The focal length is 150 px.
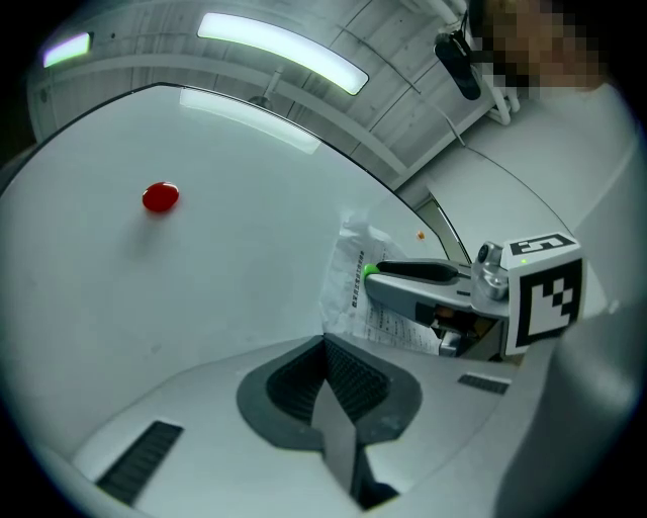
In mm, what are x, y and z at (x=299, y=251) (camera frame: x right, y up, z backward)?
(-22, 7, -138)

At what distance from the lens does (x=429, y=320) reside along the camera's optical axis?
119 millimetres

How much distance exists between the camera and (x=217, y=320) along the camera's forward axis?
0.256 ft

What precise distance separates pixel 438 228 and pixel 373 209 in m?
1.634

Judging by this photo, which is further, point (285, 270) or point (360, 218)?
point (360, 218)

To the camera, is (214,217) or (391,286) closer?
(214,217)

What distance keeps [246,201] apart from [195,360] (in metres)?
0.130

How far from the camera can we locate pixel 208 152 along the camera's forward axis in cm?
12.7

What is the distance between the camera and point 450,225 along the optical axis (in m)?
1.243

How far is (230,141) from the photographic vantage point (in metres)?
0.155

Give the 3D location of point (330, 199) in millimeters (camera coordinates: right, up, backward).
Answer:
(9, 85, -211)

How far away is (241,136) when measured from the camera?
171 millimetres

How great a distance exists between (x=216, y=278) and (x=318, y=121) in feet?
5.238

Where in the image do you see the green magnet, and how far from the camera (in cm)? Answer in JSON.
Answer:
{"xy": [371, 270], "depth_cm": 17.1}

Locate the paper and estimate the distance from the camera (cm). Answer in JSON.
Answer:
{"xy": [348, 287], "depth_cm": 15.0}

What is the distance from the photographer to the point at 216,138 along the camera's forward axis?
14.3 centimetres

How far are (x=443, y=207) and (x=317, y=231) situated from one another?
5.448 ft

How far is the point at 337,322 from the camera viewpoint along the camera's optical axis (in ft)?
0.406

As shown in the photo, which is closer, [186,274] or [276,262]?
[186,274]
